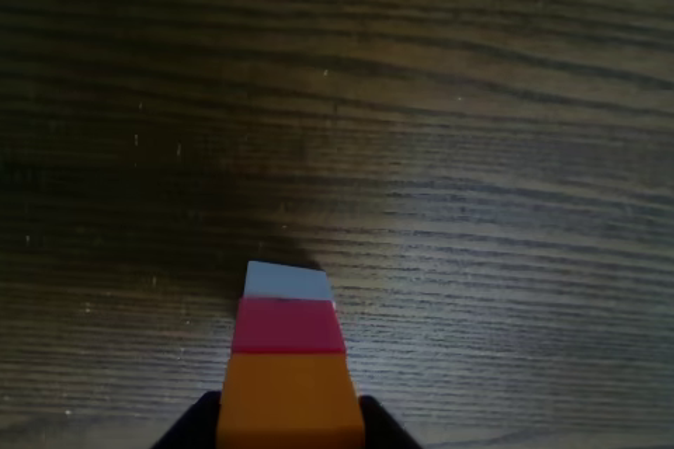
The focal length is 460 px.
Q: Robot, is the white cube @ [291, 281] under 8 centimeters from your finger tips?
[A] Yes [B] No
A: [A]
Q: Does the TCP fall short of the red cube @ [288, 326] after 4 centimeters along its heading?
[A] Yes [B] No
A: [B]
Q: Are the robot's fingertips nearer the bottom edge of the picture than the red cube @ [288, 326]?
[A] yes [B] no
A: [A]
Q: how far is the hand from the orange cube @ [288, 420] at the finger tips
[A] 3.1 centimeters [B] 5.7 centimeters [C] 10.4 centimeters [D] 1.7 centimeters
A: [D]
